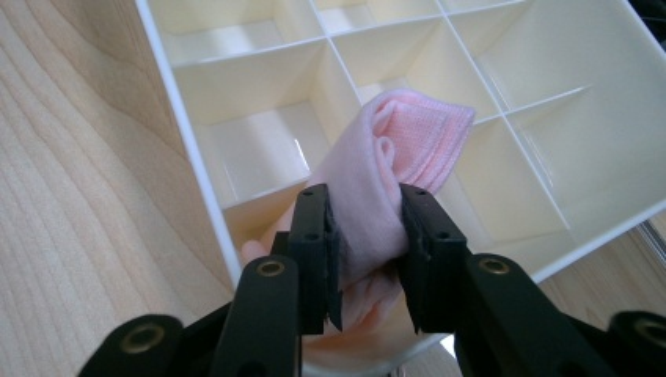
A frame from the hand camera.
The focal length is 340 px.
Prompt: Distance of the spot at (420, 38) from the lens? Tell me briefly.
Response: About 6.8 inches.

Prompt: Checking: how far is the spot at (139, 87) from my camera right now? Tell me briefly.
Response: Roughly 6.8 inches from the viewpoint.

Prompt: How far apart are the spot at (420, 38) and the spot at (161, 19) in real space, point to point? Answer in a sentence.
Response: The distance is about 5.2 inches.

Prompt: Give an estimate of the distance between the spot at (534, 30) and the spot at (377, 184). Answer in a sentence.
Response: I get 6.6 inches.

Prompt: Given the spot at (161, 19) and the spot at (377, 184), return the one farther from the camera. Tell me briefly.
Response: The spot at (161, 19), by depth.

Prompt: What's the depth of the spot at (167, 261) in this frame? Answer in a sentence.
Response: I'd say 5.9 inches.

